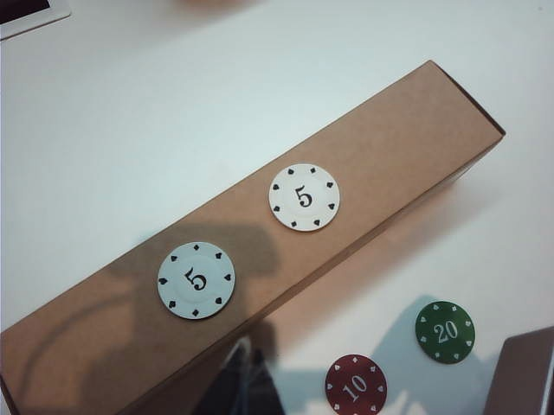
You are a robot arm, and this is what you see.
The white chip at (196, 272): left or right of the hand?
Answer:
left
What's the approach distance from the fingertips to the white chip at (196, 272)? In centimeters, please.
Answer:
9.3
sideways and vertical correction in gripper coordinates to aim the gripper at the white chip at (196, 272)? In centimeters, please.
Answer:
left 3.6 and down 4.6
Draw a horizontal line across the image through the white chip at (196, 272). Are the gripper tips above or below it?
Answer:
below
